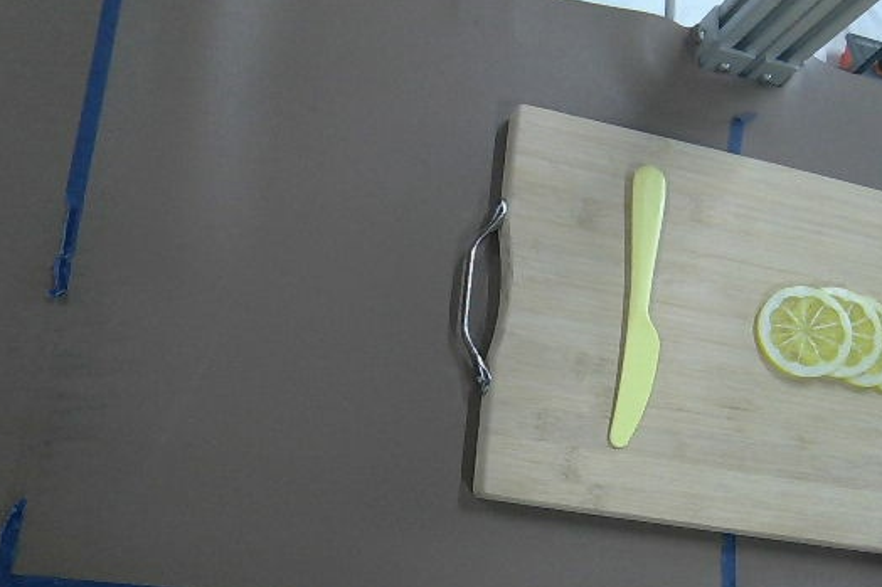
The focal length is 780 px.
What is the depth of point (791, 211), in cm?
50.6
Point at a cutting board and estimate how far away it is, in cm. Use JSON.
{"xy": [810, 463], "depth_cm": 47.9}
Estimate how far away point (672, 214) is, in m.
0.486
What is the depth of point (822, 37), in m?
0.495
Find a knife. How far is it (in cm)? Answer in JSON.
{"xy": [637, 312], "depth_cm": 46.8}
